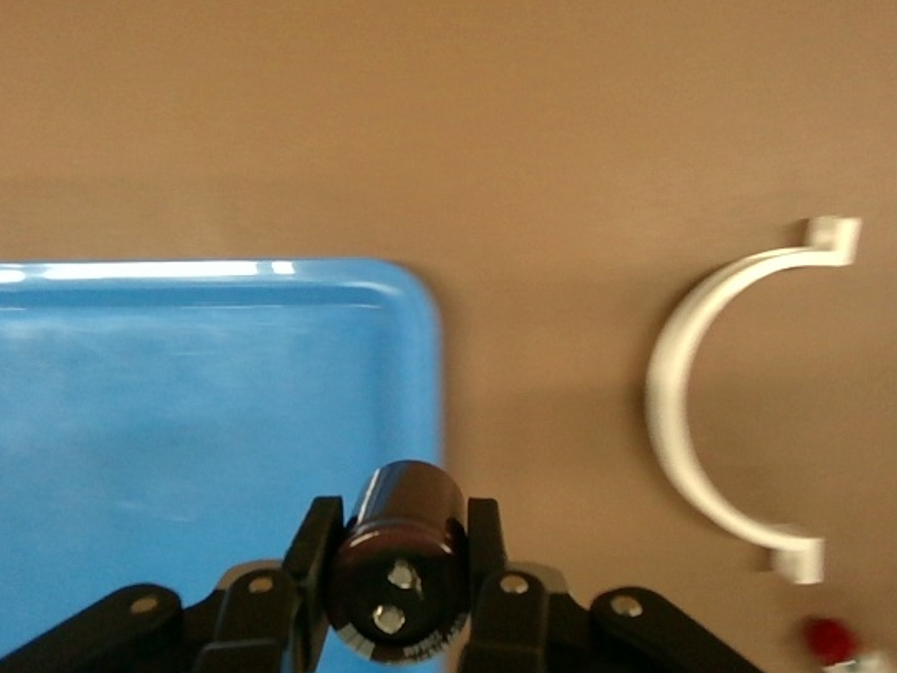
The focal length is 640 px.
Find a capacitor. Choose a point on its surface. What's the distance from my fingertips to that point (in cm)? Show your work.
Where the fingertips would meet: at (402, 558), depth ≈ 16.4 cm
Capacitor: at (395, 549), depth ≈ 12.9 cm
Ahead = object depth − fingertip depth = 12.9 − 16.4 = -3.5 cm
Right of the fingertips ≈ 0.1 cm
Down from the fingertips ≈ -1.5 cm
Total distance = √(ahead² + right² + down²) = √((-3.5)² + 0.1² + (-1.5)²) = 3.8 cm
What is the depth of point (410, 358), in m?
0.318
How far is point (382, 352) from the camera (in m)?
0.344
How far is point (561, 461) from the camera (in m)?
0.355
